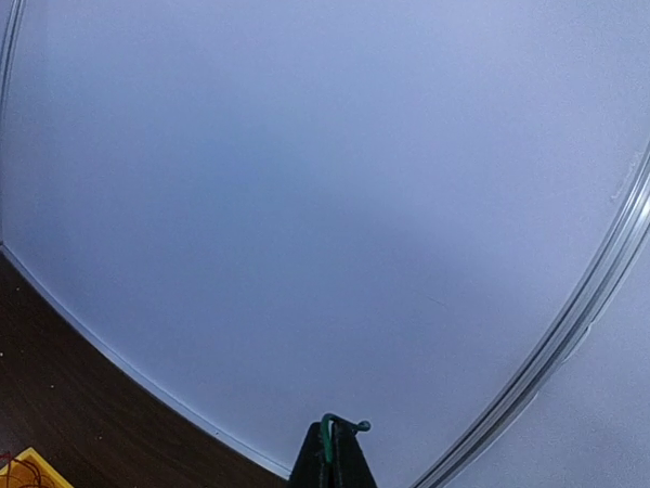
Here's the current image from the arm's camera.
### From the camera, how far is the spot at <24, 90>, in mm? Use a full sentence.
From where the picture was taken, the spot at <24, 90> is about 580 mm away.

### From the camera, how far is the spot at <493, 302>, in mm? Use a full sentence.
From where the picture was taken, the spot at <493, 302> is about 405 mm away.

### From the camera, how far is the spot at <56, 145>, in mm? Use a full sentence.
From where the picture was taken, the spot at <56, 145> is about 576 mm away.

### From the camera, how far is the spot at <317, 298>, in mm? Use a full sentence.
From where the picture was taken, the spot at <317, 298> is about 476 mm away.

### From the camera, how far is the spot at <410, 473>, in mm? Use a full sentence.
From where the picture was taken, the spot at <410, 473> is about 514 mm away.

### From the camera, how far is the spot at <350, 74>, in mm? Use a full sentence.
From where the picture was taken, the spot at <350, 74> is about 385 mm away.

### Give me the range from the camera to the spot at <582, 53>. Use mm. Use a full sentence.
The spot at <582, 53> has a depth from the camera of 292 mm.

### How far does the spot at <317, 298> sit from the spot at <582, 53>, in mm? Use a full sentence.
The actual distance between the spot at <582, 53> and the spot at <317, 298> is close to 439 mm.

